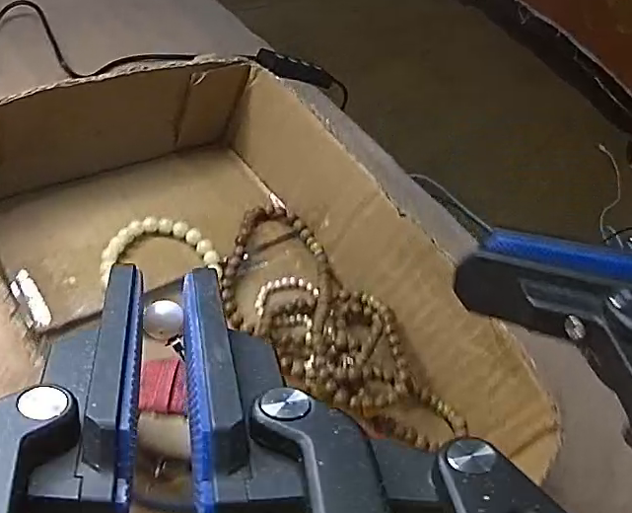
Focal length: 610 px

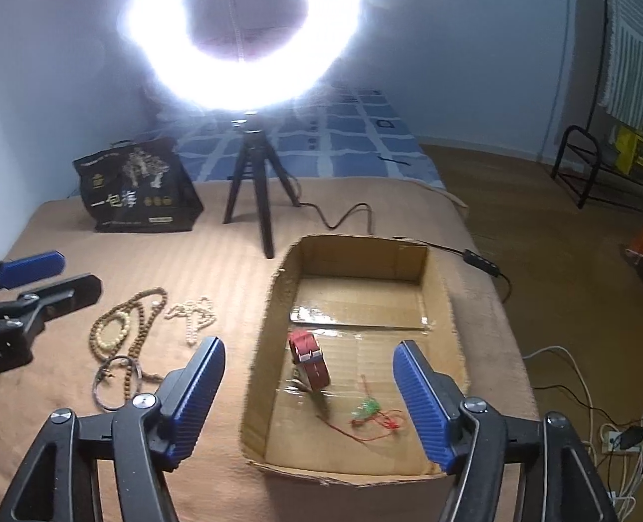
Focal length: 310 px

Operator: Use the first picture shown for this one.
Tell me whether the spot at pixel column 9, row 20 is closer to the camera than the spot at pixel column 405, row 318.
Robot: no
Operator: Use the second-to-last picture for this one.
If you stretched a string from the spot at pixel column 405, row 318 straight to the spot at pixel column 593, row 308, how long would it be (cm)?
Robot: 17.0
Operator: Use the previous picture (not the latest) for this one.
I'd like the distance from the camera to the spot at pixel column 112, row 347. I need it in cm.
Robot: 9.2
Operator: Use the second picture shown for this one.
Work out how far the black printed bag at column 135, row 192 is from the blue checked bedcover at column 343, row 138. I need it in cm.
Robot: 57.1
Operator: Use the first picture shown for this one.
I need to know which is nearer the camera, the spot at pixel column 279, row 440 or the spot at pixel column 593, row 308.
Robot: spot at pixel column 279, row 440
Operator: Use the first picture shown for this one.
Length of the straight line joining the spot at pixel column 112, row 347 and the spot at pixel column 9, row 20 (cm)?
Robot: 36.9
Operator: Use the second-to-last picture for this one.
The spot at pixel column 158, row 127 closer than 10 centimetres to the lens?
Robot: no
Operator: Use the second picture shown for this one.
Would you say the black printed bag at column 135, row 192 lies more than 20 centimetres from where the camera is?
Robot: yes
